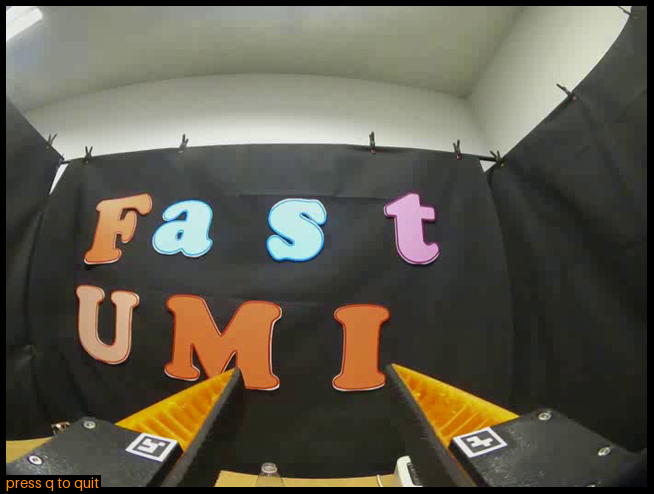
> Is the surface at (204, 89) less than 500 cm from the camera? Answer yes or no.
Yes
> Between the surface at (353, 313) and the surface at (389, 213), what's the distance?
40.6 cm
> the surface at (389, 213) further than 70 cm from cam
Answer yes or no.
Yes
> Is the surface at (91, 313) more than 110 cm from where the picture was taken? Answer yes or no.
No
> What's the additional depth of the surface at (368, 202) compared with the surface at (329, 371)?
23.5 cm
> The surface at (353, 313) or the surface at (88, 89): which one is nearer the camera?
The surface at (353, 313)
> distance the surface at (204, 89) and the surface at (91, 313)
225.3 cm
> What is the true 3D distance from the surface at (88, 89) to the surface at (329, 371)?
358.6 cm
